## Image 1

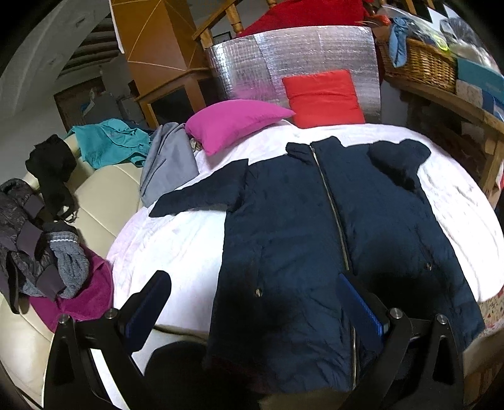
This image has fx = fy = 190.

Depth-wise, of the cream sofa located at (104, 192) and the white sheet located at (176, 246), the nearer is the white sheet.
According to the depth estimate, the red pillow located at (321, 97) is 83.8 centimeters from the camera.
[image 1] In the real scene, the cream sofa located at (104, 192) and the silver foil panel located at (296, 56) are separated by 118.7 centimeters, point to point.
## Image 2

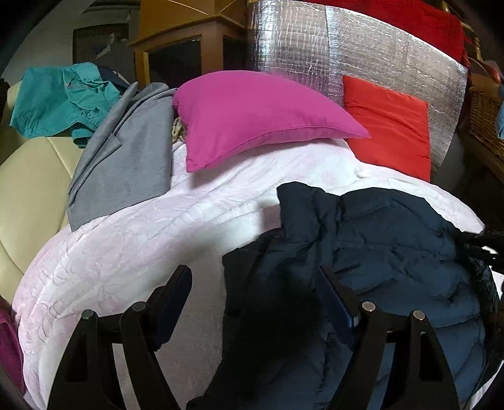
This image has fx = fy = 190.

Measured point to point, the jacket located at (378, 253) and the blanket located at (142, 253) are 30.5 centimeters apart.
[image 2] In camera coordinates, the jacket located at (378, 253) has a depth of 16.6 centimeters.
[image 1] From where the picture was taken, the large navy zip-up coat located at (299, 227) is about 37.0 centimeters away.
